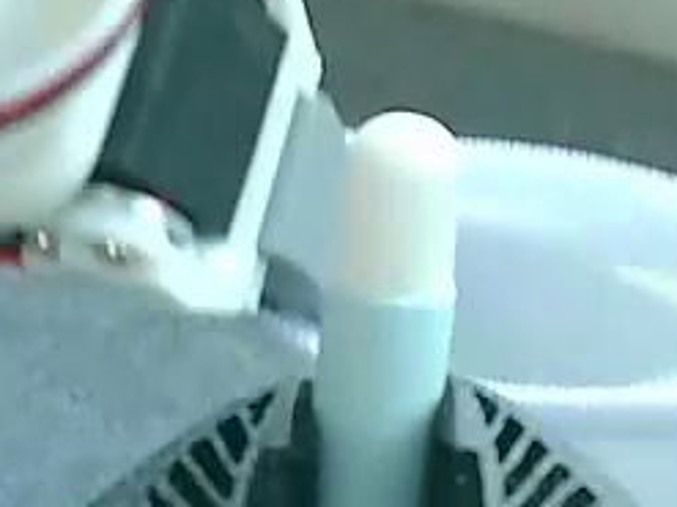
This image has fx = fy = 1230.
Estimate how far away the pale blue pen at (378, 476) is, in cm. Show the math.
Real size ≈ 1.1 cm
Opposite edges: (319, 470), (426, 482)
Size in the image = √((426 - 319)² + (482 - 470)²) = 108 px
Distance = focal length · real size / size in the image = 1230 · 1.1 / 108 = 12.5 cm
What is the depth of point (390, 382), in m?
0.12
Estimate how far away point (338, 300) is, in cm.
11.7
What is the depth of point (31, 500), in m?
0.46
